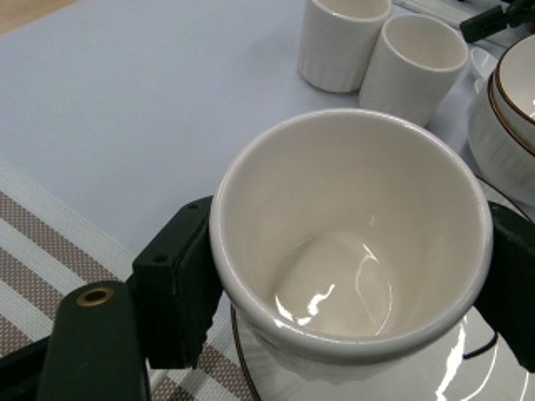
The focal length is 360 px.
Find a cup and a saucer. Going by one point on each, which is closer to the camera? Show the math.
Cup: at (413, 81), depth ≈ 24.0 cm
Saucer: at (465, 368), depth ≈ 19.0 cm
Depths: 19.0 < 24.0
Answer: saucer
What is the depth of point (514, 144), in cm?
21.6
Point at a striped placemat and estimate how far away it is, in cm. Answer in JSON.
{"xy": [32, 251], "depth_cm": 19.8}
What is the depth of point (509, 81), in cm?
24.9
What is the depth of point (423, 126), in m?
0.29
